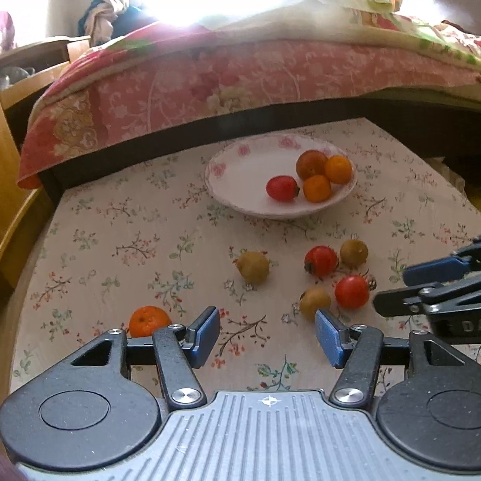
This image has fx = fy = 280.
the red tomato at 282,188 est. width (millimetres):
37
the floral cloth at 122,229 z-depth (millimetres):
303
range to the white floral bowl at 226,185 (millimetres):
328
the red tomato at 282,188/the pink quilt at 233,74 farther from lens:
pink quilt
